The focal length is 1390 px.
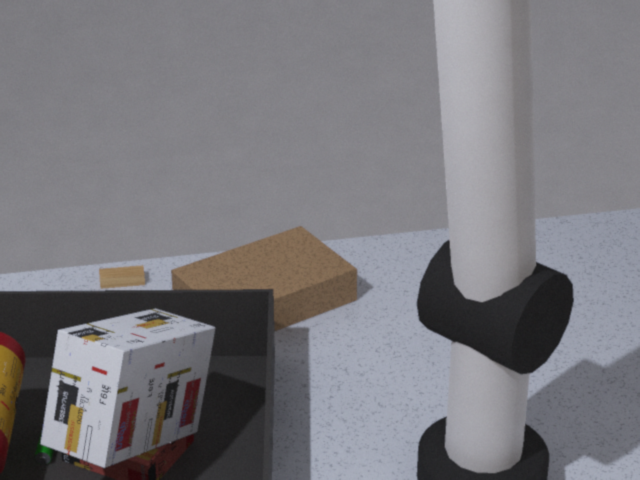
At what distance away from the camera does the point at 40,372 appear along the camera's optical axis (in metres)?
1.285

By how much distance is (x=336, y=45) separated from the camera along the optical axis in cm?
374.7

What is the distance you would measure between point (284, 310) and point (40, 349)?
233 mm

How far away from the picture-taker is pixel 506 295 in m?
1.021

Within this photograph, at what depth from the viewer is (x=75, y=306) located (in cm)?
127.6

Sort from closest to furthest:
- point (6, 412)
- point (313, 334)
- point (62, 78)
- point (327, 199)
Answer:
point (6, 412) → point (313, 334) → point (327, 199) → point (62, 78)

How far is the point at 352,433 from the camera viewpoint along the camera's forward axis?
121.4 centimetres

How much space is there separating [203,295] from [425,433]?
250mm

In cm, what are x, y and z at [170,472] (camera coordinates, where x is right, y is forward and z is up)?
(-12.5, 116.5, -19.5)

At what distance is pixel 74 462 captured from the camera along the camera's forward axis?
1171 millimetres

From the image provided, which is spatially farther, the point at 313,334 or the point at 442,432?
the point at 313,334

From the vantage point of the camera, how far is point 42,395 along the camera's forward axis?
4.119 feet

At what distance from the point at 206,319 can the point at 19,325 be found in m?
0.173

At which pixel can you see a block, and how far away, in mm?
(121, 277), 1409 mm

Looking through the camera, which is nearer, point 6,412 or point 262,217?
point 6,412

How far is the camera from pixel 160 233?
2900mm

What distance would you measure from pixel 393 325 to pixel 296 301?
0.098 meters

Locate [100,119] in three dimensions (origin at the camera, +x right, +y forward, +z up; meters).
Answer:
(-0.530, 3.360, 0.291)
